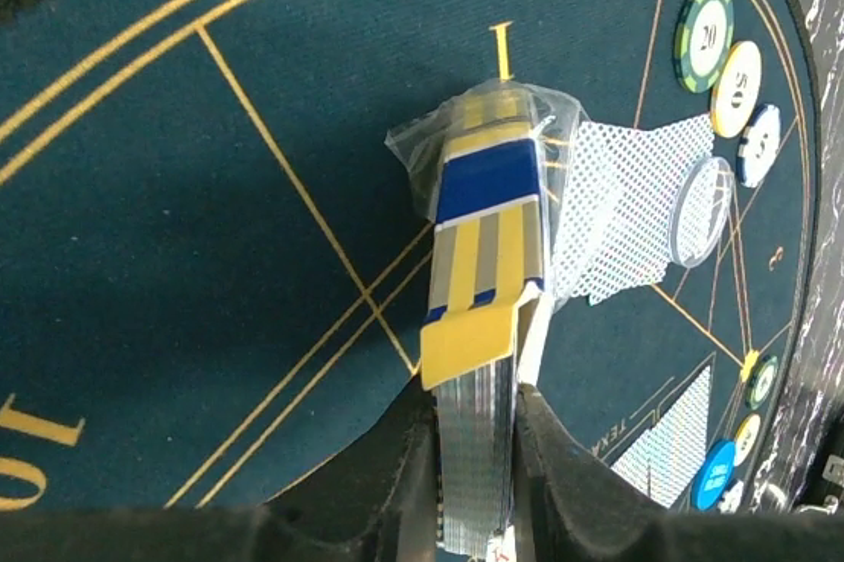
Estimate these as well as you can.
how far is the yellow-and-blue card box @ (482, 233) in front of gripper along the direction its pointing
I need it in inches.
around 0.5 inches

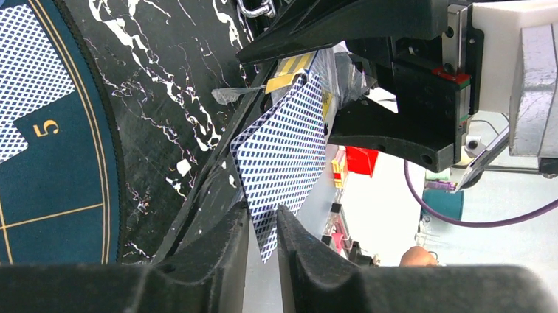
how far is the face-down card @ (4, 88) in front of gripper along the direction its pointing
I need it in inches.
around 3.7 inches

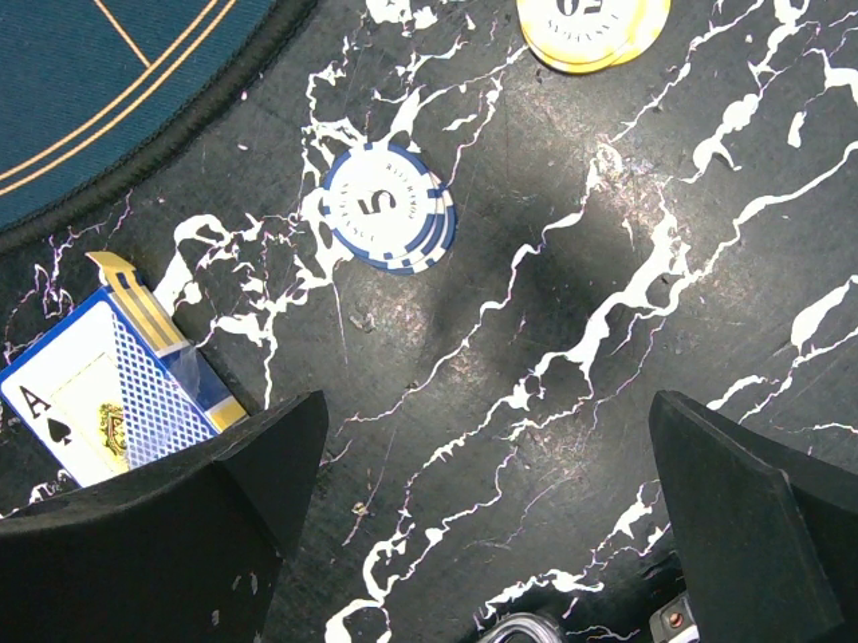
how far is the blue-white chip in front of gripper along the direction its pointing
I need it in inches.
around 3.1 inches

